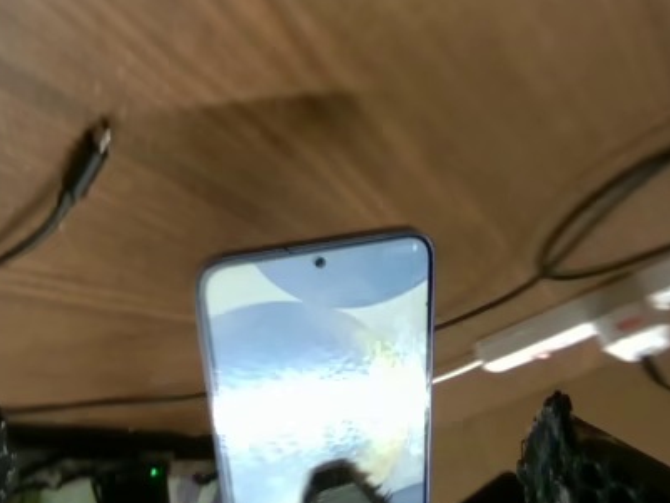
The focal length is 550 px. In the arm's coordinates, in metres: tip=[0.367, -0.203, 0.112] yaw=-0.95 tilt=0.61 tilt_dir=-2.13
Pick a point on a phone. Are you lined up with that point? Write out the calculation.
Phone: pixel (314, 308)
Spot straight below the gripper: (173, 15)
Error right in the picture ≈ 0.025 m
Error up in the picture ≈ -0.053 m
Picture right, in the arm's axes = (cos(yaw), sin(yaw)) = (cos(-0.95), sin(-0.95)) = (0.582, -0.813)
Picture up, in the arm's axes = (-sin(yaw), cos(yaw)) = (0.813, 0.582)
Move = error right × picture right + error up × picture up = 0.025 × (0.582, -0.813) + (-0.053) × (0.813, 0.582) = (-0.029, -0.051) m
Target = tip + move = (0.367, -0.203) + (-0.029, -0.051) = (0.338, -0.254) m
Length of the move = √((-0.029)² + (-0.051)²) = 0.059 m
Lined up (within 0.02 m)? 0.059 ≥ 0.02, so no
